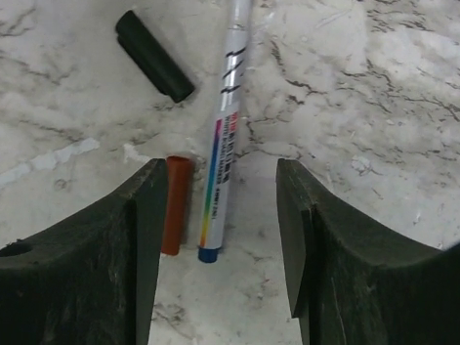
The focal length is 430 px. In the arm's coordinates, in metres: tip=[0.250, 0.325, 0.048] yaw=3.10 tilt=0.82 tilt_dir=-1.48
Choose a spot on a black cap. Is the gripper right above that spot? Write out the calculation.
Black cap: at (157, 64)
Spot straight below the gripper: (234, 155)
Offset right in the image ≈ -0.031 m
Offset up in the image ≈ 0.038 m
Image right, in the arm's axes = (cos(yaw), sin(yaw)) = (cos(3.10), sin(3.10)) = (-0.999, 0.042)
Image up, in the arm's axes = (-sin(yaw), cos(yaw)) = (-0.042, -0.999)
Move = offset right * image right + offset up * image up = -0.031 * (-0.999, 0.042) + 0.038 * (-0.042, -0.999) = (0.029, -0.039) m
Goal = tip + move = (0.250, 0.325) + (0.029, -0.039) = (0.279, 0.286) m
Length of the move = sqrt(0.029^2 + (-0.039)^2) = 0.049 m
Lined up (within 0.02 m)? 0.049 >= 0.02, so no
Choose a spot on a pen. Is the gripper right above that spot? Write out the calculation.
Pen: at (217, 181)
Spot straight below the gripper: (234, 155)
Offset right in the image ≈ -0.007 m
Offset up in the image ≈ -0.010 m
Image right, in the arm's axes = (cos(yaw), sin(yaw)) = (cos(3.10), sin(3.10)) = (-0.999, 0.042)
Image up, in the arm's axes = (-sin(yaw), cos(yaw)) = (-0.042, -0.999)
Move = offset right * image right + offset up * image up = -0.007 * (-0.999, 0.042) + (-0.010) * (-0.042, -0.999) = (0.007, 0.010) m
Goal = tip + move = (0.250, 0.325) + (0.007, 0.010) = (0.257, 0.335) m
Length of the move = sqrt(0.007^2 + 0.010^2) = 0.012 m
Lined up (within 0.02 m)? 0.012 < 0.02, so yes
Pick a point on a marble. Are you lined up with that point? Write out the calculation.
Marble: at (450, 73)
Spot straight below the gripper: (234, 155)
Offset right in the image ≈ 0.088 m
Offset up in the image ≈ 0.034 m
Image right, in the arm's axes = (cos(yaw), sin(yaw)) = (cos(3.10), sin(3.10)) = (-0.999, 0.042)
Image up, in the arm's axes = (-sin(yaw), cos(yaw)) = (-0.042, -0.999)
Move = offset right * image right + offset up * image up = 0.088 * (-0.999, 0.042) + 0.034 * (-0.042, -0.999) = (-0.089, -0.030) m
Goal = tip + move = (0.250, 0.325) + (-0.089, -0.030) = (0.161, 0.295) m
Length of the move = sqrt((-0.089)^2 + (-0.030)^2) = 0.094 m
Lined up (within 0.02 m)? 0.094 >= 0.02, so no
